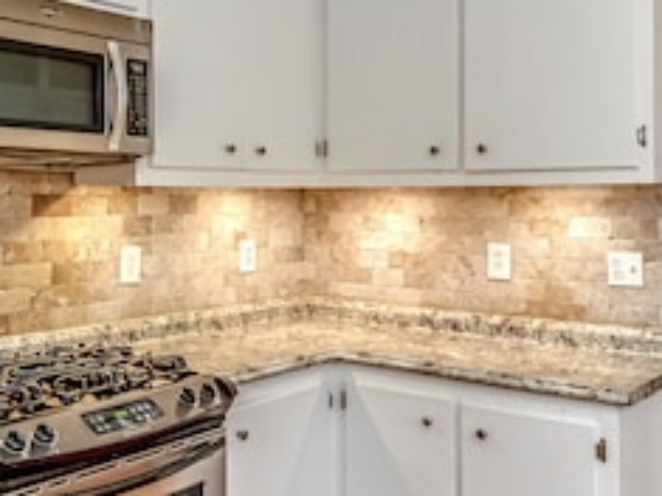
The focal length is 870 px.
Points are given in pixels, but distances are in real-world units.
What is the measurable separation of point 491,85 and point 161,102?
1040mm

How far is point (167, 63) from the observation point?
2548mm

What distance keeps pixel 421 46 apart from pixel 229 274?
108 centimetres

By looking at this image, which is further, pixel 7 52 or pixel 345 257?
pixel 345 257

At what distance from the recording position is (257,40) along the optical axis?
2.86 metres

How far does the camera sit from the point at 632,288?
2.91 meters

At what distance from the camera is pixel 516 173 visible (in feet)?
9.08

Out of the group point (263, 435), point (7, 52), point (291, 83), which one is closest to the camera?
point (7, 52)

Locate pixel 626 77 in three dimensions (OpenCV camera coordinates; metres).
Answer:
(0.83, -0.49, 2.58)

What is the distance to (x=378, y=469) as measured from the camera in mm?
2772

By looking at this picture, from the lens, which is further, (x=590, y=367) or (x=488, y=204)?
(x=488, y=204)

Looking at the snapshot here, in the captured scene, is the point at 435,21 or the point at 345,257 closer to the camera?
the point at 435,21

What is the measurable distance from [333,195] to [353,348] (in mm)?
869

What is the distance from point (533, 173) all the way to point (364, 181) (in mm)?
608

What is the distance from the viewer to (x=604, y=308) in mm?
2962

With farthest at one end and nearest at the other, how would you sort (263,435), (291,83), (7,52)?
(291,83) → (263,435) → (7,52)

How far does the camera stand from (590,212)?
2.99 m

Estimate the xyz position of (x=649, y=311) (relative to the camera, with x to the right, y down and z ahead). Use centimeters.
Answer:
(98, 19, 288)

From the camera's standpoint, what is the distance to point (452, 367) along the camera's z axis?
259cm

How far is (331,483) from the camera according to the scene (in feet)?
9.33

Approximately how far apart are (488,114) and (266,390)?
1109mm

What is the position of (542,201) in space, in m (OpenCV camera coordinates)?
(0.71, -0.17, 3.08)

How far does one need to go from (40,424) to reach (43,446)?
5 cm
